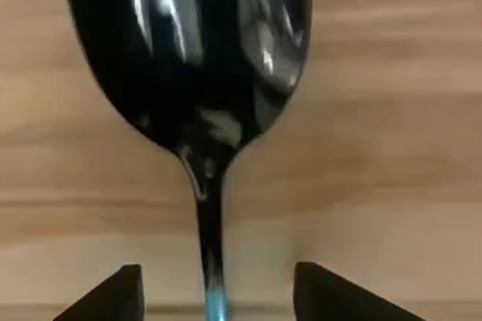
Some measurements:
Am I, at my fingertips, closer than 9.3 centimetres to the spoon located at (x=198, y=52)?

yes

